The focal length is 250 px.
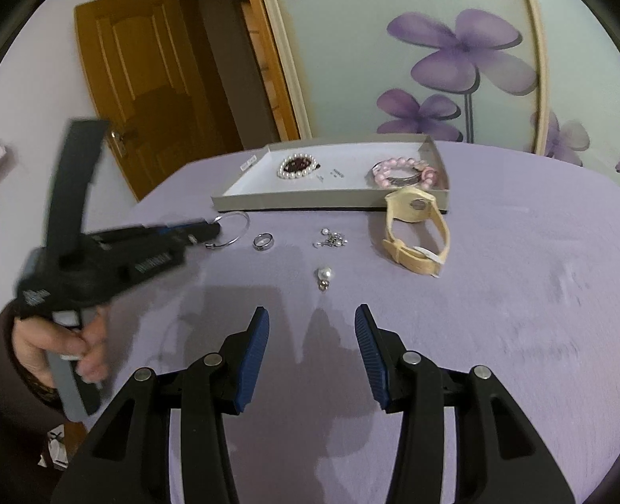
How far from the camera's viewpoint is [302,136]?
79.4 centimetres

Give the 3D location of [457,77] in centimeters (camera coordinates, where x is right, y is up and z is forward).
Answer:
(42.5, 50.2, 47.5)

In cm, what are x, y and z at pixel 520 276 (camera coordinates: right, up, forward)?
(17.7, -2.1, 14.8)

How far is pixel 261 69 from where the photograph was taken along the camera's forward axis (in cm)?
208.4

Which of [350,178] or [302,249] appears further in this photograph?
[350,178]

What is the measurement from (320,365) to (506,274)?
0.540 feet

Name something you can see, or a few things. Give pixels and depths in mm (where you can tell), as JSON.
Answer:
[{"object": "flowered wall panel", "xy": [451, 63], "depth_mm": 453}, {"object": "silver ring", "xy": [263, 242]}, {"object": "beige watch", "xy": [416, 235], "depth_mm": 212}, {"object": "wooden door", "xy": [146, 92], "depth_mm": 975}, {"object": "pearl brooch", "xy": [297, 165], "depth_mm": 373}, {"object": "thin bangle", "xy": [236, 226]}]

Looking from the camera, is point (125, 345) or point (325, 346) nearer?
point (325, 346)

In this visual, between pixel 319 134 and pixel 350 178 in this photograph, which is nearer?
pixel 350 178

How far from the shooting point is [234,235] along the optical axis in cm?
27.7

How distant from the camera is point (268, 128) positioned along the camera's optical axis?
238.7cm

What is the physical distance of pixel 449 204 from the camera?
0.23 m

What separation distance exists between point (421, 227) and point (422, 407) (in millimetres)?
194

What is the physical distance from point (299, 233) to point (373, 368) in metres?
0.18

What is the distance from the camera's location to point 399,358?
7.5 cm

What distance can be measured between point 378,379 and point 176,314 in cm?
20.2

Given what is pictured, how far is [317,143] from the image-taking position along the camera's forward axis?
406 mm

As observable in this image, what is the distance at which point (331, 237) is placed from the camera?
233mm
